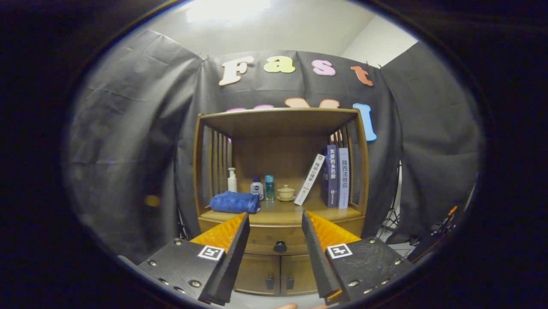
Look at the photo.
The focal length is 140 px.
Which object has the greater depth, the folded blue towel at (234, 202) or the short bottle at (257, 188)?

the short bottle

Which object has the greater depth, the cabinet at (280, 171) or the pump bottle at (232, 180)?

the cabinet

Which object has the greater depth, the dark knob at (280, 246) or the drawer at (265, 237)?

the drawer

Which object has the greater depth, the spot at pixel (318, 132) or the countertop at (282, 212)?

the spot at pixel (318, 132)

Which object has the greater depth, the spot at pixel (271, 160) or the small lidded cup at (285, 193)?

the spot at pixel (271, 160)

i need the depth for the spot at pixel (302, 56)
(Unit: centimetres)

87.4 cm

